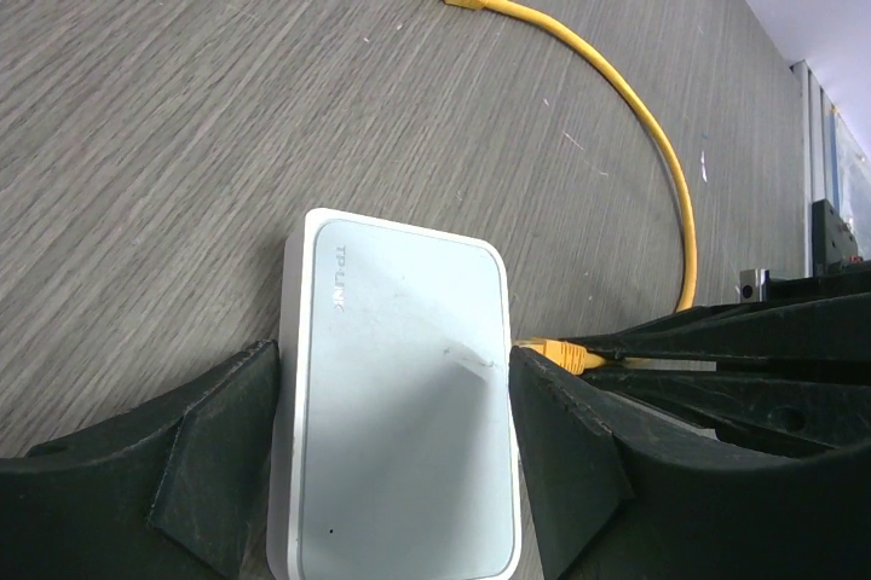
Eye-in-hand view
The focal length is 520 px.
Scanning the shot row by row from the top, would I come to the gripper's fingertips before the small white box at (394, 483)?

Yes

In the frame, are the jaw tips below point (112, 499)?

No

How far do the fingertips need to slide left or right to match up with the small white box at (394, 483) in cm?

Right: 0.1 cm

